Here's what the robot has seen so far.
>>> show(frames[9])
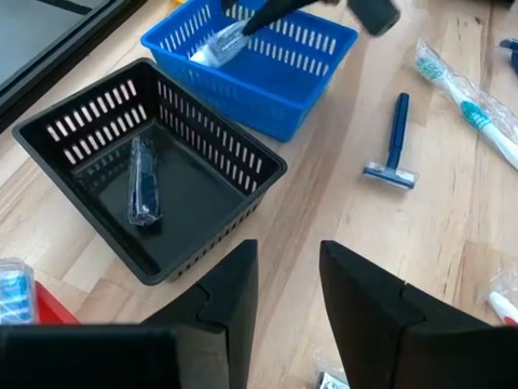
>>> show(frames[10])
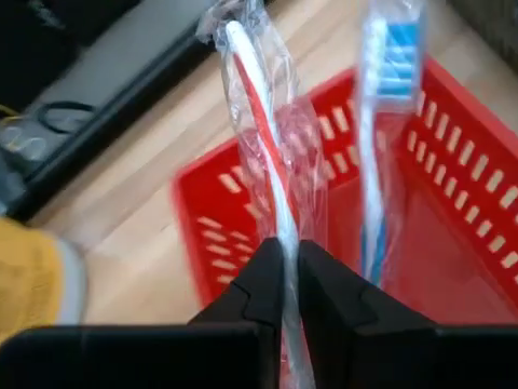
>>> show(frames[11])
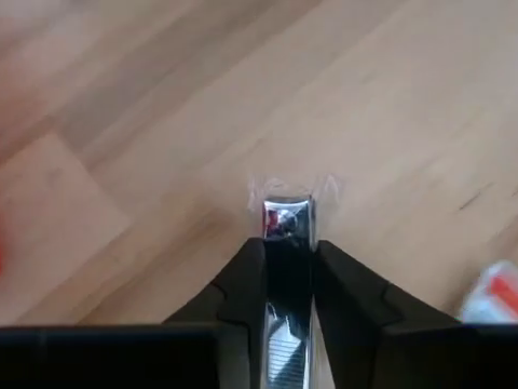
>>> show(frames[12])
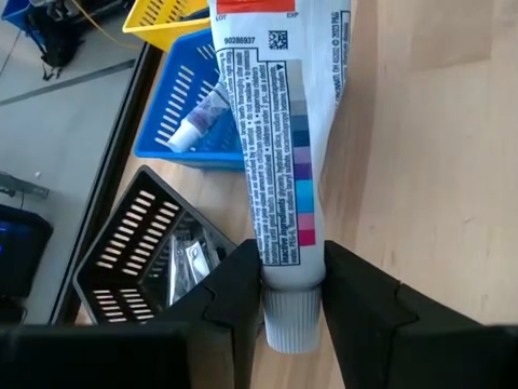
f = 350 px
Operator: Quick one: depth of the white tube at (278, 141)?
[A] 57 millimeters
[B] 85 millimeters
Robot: B
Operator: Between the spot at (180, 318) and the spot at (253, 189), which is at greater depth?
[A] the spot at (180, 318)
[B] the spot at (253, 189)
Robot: B
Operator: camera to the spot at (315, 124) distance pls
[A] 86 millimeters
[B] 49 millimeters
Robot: A
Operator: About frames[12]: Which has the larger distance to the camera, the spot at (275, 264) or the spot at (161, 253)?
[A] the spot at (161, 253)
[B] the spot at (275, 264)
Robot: A
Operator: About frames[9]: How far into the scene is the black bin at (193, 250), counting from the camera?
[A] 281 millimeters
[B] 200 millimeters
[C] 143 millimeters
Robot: B
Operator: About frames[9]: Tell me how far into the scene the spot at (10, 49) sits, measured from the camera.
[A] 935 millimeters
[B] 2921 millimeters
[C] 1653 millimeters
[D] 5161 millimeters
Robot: C
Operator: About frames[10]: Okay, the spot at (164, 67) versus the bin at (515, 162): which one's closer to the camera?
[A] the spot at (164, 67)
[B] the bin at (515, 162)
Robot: B
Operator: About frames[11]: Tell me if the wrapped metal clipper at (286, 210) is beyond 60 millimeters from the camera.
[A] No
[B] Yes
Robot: B
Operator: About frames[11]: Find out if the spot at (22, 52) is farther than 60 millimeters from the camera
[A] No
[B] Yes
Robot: B
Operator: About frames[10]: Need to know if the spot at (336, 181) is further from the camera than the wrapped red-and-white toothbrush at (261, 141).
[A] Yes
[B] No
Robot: A
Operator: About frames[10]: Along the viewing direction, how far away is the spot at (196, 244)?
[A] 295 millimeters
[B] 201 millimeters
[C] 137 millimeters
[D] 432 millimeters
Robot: C
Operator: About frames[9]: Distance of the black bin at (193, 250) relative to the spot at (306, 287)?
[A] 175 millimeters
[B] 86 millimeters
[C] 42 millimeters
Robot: B
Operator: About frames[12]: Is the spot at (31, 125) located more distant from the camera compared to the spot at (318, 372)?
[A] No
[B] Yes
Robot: B
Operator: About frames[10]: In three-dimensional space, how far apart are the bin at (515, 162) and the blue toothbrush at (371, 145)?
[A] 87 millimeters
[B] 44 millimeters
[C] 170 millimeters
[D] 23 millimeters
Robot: B
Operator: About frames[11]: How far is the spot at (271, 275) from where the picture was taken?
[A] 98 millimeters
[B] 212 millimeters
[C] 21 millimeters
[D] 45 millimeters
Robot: A
